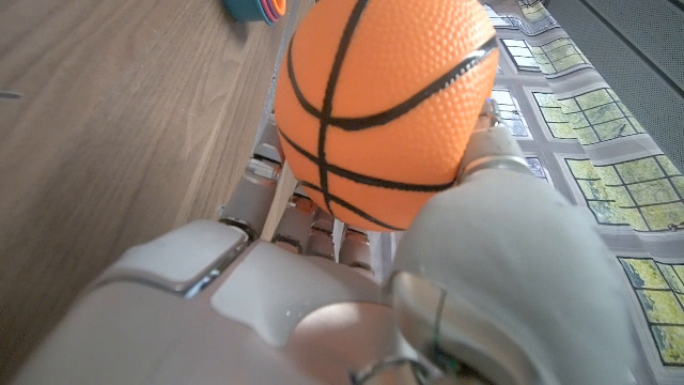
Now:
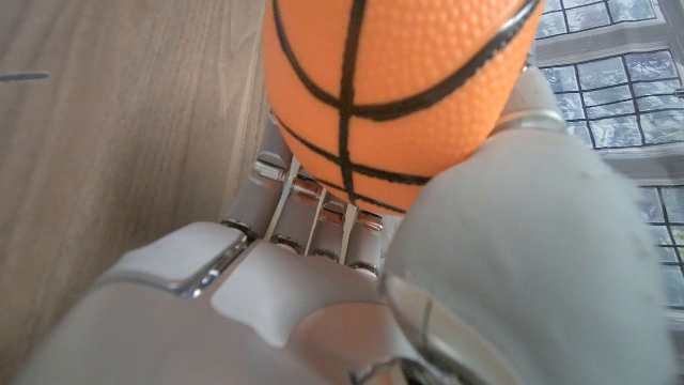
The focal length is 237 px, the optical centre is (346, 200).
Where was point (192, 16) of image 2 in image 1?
[173, 72]
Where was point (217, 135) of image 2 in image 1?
[175, 174]
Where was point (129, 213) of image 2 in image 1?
[64, 238]
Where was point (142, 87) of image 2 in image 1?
[111, 120]
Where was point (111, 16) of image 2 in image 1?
[98, 59]
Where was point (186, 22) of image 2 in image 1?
[166, 76]
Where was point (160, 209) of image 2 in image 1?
[99, 238]
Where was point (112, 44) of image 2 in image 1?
[93, 81]
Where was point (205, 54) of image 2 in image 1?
[178, 103]
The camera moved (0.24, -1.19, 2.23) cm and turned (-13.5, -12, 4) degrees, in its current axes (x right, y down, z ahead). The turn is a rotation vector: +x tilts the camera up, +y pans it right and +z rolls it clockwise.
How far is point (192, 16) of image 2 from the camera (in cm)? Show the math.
In image 1: (173, 72)
Lens distortion: small, but non-square pixels can throw off triangulation
Depth ≈ 17.7 cm
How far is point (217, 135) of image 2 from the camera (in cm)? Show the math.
In image 1: (175, 174)
Lens distortion: small
With the camera's turn undone = (175, 174) rotated by (13.5, 12, -4) degrees = (233, 131)
Shift in x = 233 - 217 = 16 px
Pixels from centre = 233 - 346 = -113 px
Depth = (focal length · move right - pixels from centre · move ahead) / shift = (237 · 0.24 - (-113) · 2.23) / 16 = (56.88 - (-251.99)) / 16 = 308.87 / 16 = 19.3 cm
